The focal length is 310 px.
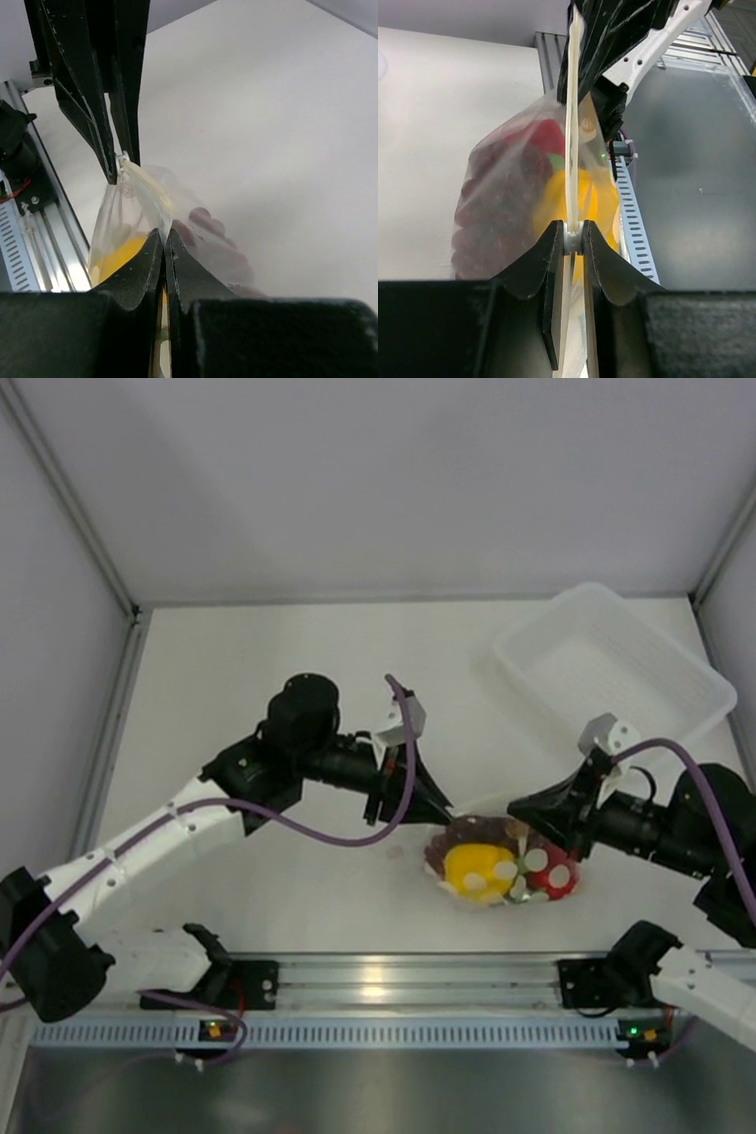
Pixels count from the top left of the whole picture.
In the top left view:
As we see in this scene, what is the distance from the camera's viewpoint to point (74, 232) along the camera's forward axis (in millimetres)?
503

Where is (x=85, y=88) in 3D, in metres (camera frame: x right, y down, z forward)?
(-0.059, -0.058, 0.174)

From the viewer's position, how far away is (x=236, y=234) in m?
0.47

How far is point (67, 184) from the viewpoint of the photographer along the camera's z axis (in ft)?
1.82

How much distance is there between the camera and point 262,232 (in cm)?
47.0

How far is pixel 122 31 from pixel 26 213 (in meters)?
0.45

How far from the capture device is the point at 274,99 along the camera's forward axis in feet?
2.00

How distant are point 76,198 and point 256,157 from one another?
32.4 cm

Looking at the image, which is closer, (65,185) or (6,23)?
(65,185)

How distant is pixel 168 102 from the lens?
2.084ft

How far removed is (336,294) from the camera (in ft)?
1.36

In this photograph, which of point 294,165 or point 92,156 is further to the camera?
point 92,156

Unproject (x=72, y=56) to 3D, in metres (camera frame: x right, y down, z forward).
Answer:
(-0.063, -0.073, 0.165)

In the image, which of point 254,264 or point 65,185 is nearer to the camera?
point 254,264

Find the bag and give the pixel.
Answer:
[141, 209]

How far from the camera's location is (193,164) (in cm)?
54.8

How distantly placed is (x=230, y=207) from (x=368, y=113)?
1.029 ft

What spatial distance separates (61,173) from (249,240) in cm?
36.2
